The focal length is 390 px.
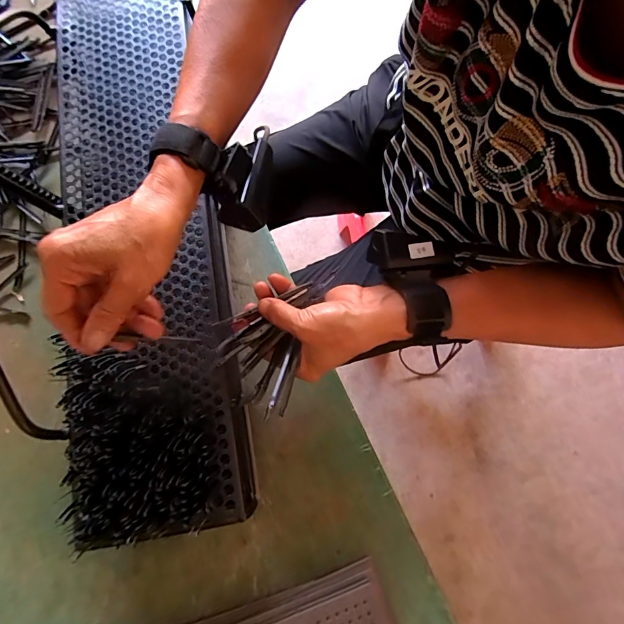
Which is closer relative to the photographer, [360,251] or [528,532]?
[360,251]

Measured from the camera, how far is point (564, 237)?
0.27 meters

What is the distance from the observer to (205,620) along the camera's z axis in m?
0.40

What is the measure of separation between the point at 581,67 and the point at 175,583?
0.51m

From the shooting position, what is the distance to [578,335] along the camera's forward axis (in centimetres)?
31.5

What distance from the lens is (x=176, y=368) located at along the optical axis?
355 mm

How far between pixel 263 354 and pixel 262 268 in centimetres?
13.5

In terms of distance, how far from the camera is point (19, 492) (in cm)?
42.5

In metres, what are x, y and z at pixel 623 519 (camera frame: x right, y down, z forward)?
(0.701, 0.457, 0.959)

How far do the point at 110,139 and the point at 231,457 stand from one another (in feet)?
1.07

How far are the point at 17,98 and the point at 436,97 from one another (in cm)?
49.6

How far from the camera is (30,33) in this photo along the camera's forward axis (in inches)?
18.08

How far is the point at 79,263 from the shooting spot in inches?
9.40

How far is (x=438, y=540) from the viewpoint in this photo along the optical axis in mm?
963

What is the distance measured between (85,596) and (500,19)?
0.58 metres

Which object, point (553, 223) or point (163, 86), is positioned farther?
point (163, 86)

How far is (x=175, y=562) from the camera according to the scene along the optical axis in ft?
1.35

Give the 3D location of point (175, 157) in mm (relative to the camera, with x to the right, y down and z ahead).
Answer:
(-92, -106, 255)

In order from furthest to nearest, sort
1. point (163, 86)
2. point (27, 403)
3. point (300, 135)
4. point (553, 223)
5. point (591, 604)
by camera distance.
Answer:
point (591, 604) > point (300, 135) > point (27, 403) > point (163, 86) > point (553, 223)

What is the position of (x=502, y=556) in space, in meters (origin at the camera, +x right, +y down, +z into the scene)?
(0.429, 0.539, 0.964)

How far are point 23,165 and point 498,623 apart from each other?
119.0cm

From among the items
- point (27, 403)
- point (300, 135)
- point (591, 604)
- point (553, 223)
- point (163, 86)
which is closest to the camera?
point (553, 223)

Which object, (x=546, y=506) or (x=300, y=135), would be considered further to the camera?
(x=546, y=506)
